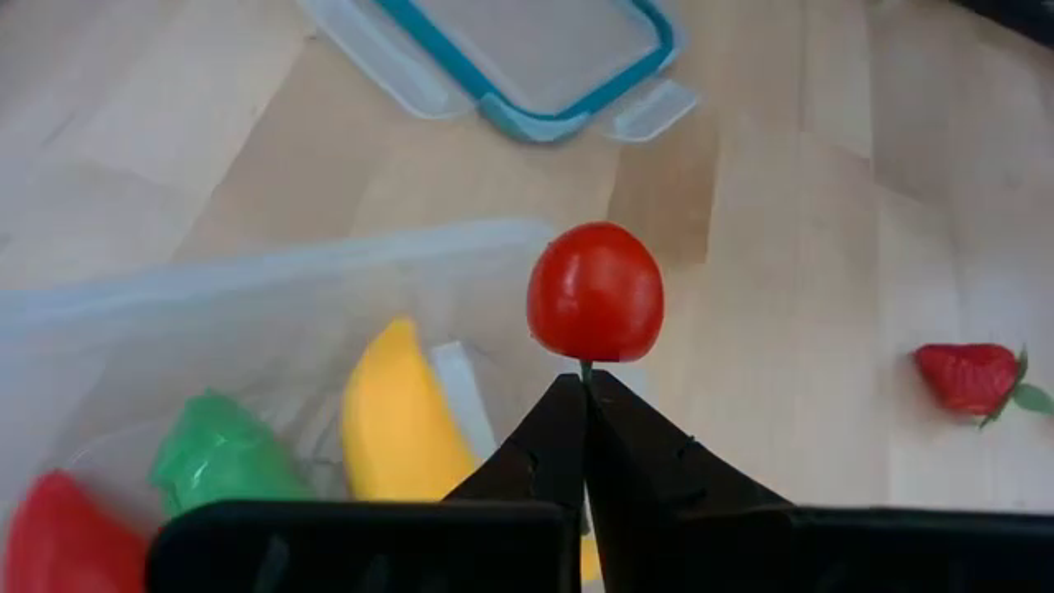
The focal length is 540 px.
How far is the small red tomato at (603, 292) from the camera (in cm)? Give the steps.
True span: about 2.5 cm
Endpoints: (548, 348), (646, 250)
Span in the image = sqrt((646 - 548)^2 + (348 - 250)^2) = 139 px
Distance from the camera = focal length * true span / span in the image = 540 * 2.5 / 139 = 9.7 cm
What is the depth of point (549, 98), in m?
0.236
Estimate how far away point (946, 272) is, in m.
0.275
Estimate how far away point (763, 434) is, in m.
0.210
